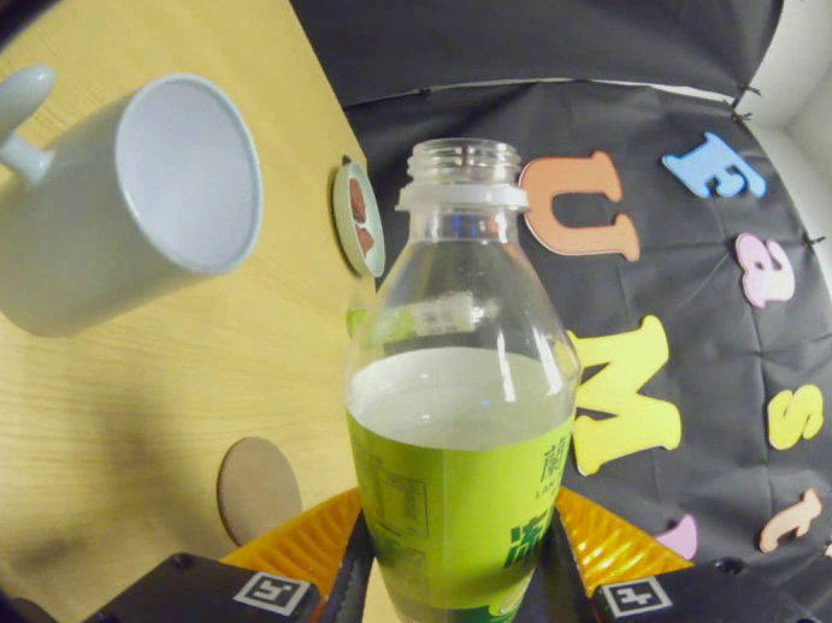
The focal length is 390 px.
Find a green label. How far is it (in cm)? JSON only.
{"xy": [455, 502], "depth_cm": 8.3}
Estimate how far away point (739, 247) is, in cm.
86.1
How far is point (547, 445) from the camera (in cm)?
8.7
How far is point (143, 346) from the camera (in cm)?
18.2
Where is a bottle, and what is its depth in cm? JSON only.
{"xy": [460, 357], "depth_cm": 8.3}
